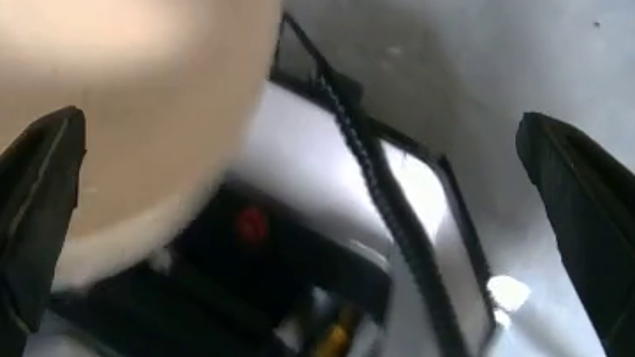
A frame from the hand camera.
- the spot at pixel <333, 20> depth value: 0.68 metres.
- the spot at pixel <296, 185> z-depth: 0.49 metres.
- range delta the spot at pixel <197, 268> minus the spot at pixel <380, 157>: 0.09 metres.
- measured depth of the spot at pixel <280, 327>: 0.55 metres.
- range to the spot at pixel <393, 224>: 0.47 metres.
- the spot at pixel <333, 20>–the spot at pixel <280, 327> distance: 0.36 metres.
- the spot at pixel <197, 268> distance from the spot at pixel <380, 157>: 0.21 metres.
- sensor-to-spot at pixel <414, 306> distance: 0.48 metres.
